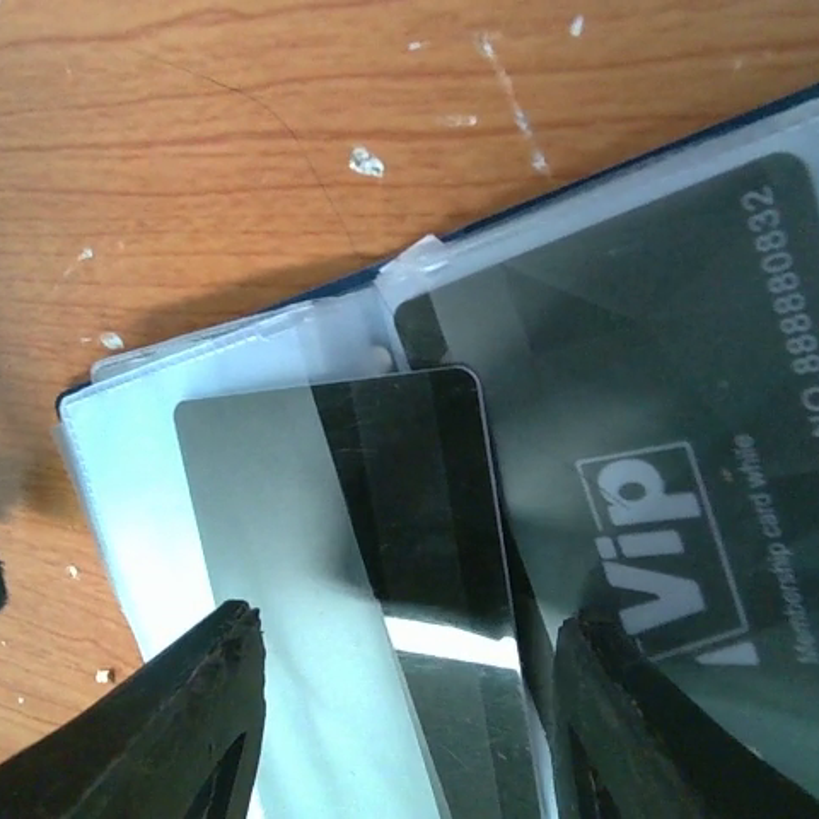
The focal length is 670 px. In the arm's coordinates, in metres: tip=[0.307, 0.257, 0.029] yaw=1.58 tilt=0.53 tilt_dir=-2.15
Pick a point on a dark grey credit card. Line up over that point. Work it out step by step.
Dark grey credit card: at (702, 487)
Spot straight below the gripper: (430, 619)
Error right in the image: about 0.036 m
Error up in the image: about 0.026 m
Image right, in the arm's axes = (cos(yaw), sin(yaw)) = (cos(1.58), sin(1.58)) = (-0.009, 1.000)
Image up, in the arm's axes = (-sin(yaw), cos(yaw)) = (-1.000, -0.009)
Move = error right * image right + error up * image up = 0.036 * (-0.009, 1.000) + 0.026 * (-1.000, -0.009) = (-0.026, 0.036) m
Target = tip + move = (0.307, 0.257) + (-0.026, 0.036) = (0.281, 0.293) m
Distance to move = sqrt((-0.026)^2 + 0.036^2) = 0.044 m
Lined up to begin with (within 0.02 m)? 0.044 >= 0.02, so no
